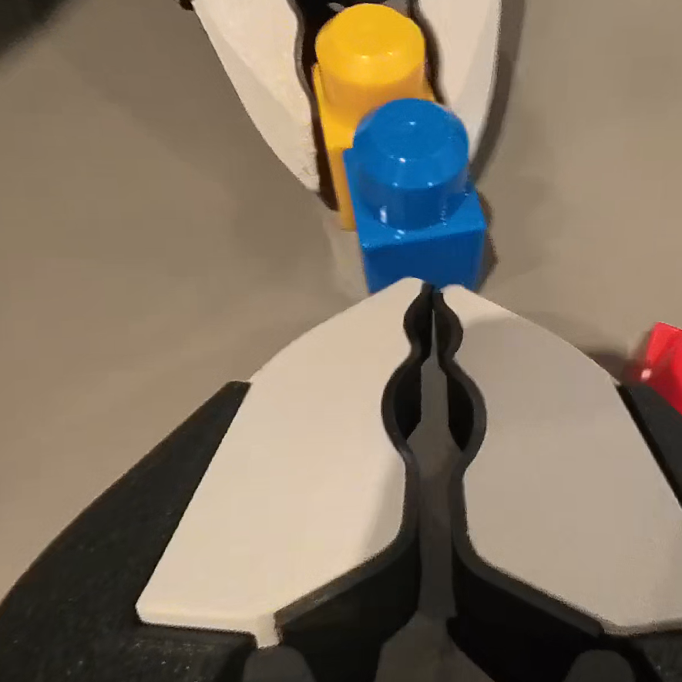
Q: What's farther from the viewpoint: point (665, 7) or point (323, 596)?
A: point (665, 7)
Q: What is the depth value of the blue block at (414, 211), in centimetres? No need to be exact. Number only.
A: 14
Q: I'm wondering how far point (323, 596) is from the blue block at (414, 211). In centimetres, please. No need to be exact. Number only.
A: 10
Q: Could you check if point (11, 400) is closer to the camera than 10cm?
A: No.
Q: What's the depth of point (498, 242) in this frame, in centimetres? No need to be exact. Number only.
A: 19
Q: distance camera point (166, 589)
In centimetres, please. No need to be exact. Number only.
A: 7
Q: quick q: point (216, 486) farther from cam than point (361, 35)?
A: No.
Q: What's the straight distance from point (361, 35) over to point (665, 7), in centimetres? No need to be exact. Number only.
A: 15
